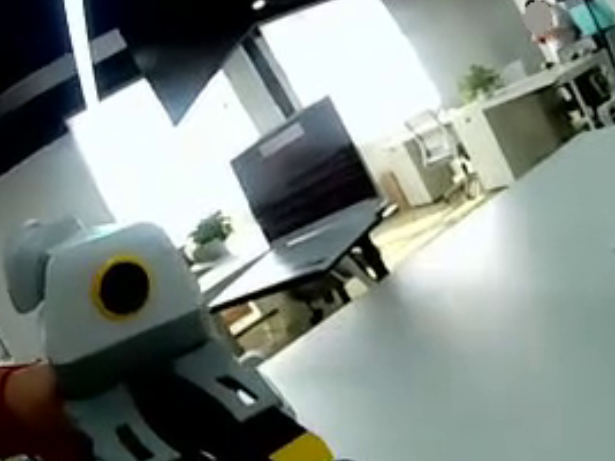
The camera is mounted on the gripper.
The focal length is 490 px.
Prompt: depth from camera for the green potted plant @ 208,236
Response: Approx. 325.0 centimeters

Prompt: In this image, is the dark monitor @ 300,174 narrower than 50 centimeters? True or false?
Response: True

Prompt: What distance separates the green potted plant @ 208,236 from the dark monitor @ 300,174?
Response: Approx. 233.8 centimeters

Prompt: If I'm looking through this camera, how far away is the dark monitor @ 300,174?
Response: Approx. 103.7 centimeters

